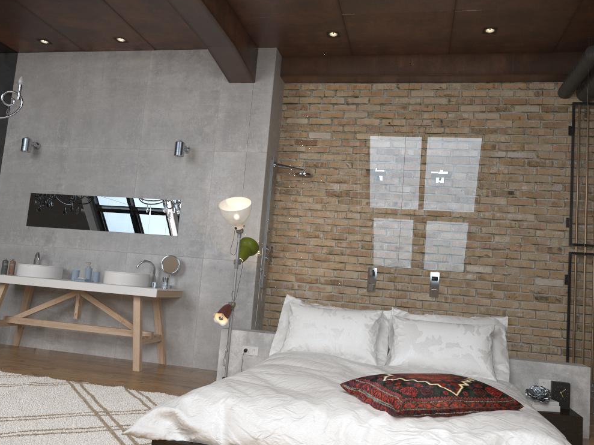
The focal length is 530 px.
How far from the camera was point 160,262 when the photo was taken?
5567 mm

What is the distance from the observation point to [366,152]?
4.60 metres

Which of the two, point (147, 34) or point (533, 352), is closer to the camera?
point (533, 352)

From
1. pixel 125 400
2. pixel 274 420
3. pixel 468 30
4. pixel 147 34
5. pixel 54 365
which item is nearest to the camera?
pixel 274 420

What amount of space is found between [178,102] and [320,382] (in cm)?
392

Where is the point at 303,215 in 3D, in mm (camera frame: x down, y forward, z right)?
(-60, 4644, 53)

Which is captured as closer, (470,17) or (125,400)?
(125,400)

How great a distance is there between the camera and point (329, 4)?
15.3ft

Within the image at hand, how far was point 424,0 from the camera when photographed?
4.48 m

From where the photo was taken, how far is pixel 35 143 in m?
6.01

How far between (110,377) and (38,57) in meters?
3.96

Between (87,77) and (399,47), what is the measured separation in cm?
356

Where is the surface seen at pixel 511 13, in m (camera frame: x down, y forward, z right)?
(-1.76, 4.48, 1.81)

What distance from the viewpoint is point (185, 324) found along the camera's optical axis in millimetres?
5419

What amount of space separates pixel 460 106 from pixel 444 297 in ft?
5.27

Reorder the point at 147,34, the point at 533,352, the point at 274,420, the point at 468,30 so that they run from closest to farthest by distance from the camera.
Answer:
1. the point at 274,420
2. the point at 533,352
3. the point at 468,30
4. the point at 147,34

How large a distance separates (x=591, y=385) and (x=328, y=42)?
393 centimetres

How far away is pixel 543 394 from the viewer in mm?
3626

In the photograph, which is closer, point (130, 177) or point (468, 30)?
point (468, 30)

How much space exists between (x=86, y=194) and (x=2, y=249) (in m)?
1.18

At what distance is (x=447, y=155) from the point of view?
4.44 m

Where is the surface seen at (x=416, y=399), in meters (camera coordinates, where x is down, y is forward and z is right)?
(0.76, 2.28, 0.51)

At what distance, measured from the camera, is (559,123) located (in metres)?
4.28
